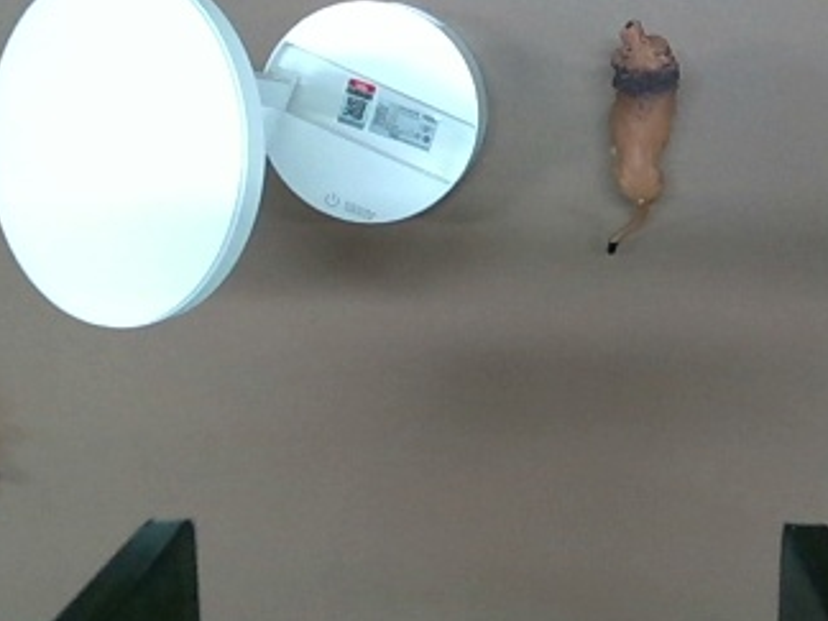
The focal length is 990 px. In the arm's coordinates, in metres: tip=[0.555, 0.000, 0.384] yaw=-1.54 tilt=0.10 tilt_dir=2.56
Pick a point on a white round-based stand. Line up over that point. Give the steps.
White round-based stand: pixel (134, 123)
Going straight down, the gripper lands at: (578, 162)
Gap right in the picture ≈ -0.132 m
Gap up in the picture ≈ 0.054 m
Picture right, in the arm's axes = (cos(yaw), sin(yaw)) = (cos(-1.54), sin(-1.54)) = (0.031, -1.000)
Picture up, in the arm's axes = (-sin(yaw), cos(yaw)) = (1.000, 0.031)
Move = gap right × picture right + gap up × picture up = -0.132 × (0.031, -1.000) + 0.054 × (1.000, 0.031) = (0.050, 0.134) m
Target = tip + move = (0.555, 0.000) + (0.050, 0.134) = (0.605, 0.134) m
Distance to move = √(0.050² + 0.134²) = 0.143 m
Lined up already (within 0.02 m)? 0.143 ≥ 0.02, so no
